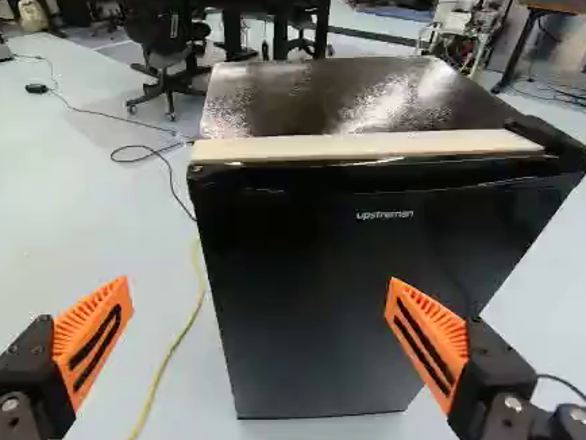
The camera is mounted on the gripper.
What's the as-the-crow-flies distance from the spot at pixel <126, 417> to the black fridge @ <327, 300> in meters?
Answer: approx. 0.74 meters
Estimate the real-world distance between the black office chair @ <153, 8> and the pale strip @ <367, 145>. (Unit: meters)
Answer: approx. 1.96 meters
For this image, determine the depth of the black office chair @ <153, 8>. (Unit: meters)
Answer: approx. 1.75 meters
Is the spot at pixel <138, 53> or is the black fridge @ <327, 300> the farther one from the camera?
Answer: the spot at pixel <138, 53>
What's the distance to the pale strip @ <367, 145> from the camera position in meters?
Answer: approx. 0.41 meters
